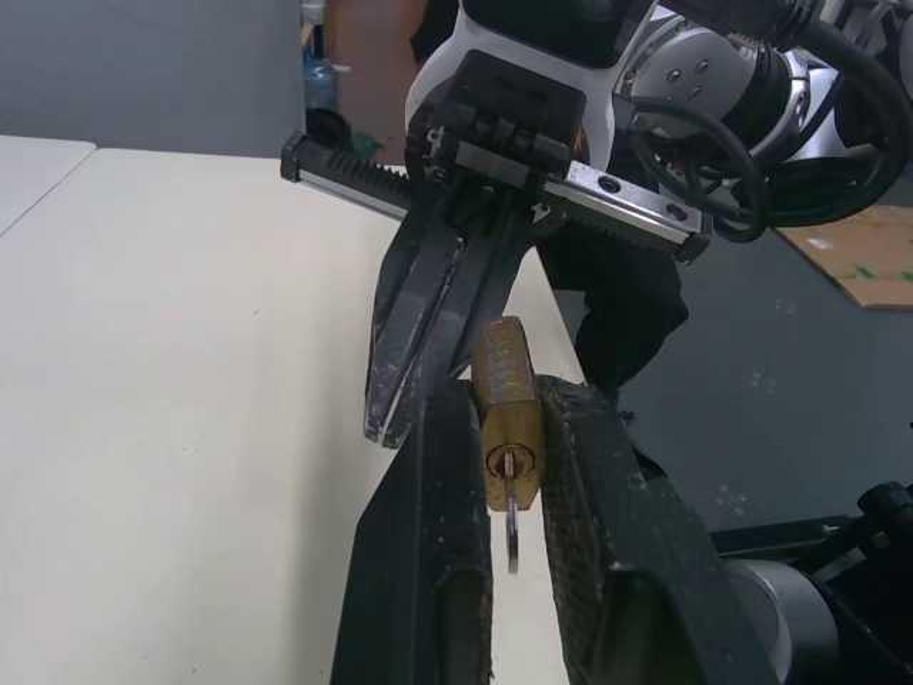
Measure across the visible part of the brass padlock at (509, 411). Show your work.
Real size ≈ 3.4 cm
Edge pixels: (498, 320), (521, 510)
Size in pixels = sqrt((521 - 498)^2 + (510 - 320)^2) = 191 px
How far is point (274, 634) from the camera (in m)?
0.206
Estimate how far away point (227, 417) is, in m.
0.280
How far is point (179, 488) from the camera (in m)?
0.247
